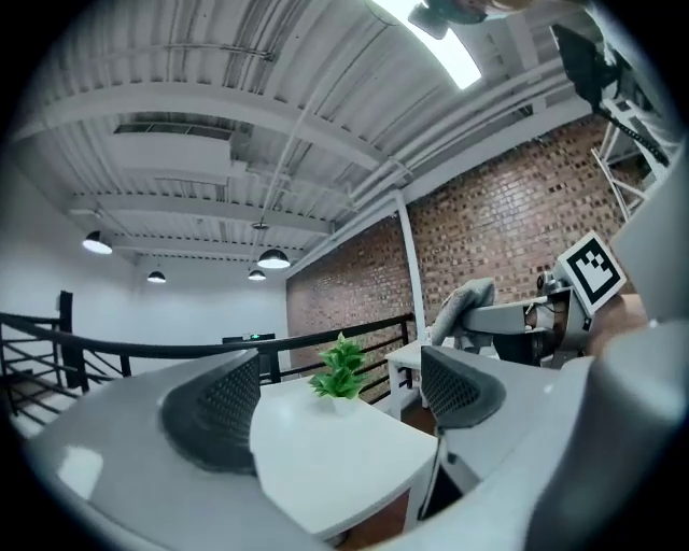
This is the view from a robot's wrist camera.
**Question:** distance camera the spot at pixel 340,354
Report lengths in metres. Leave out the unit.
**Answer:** 0.546

